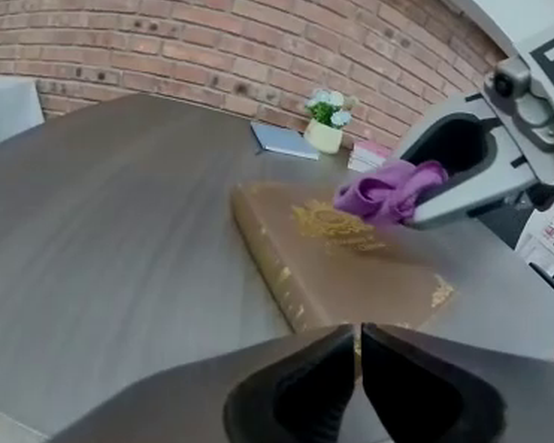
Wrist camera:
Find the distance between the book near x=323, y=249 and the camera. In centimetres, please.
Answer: 18.8 centimetres
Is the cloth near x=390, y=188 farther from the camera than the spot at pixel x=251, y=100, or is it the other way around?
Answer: the spot at pixel x=251, y=100
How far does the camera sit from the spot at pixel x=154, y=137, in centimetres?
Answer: 40.8 centimetres
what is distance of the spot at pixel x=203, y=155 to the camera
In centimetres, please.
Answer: 40.1 centimetres
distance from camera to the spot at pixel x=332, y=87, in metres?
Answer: 0.671 metres
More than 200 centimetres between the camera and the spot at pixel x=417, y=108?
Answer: nope
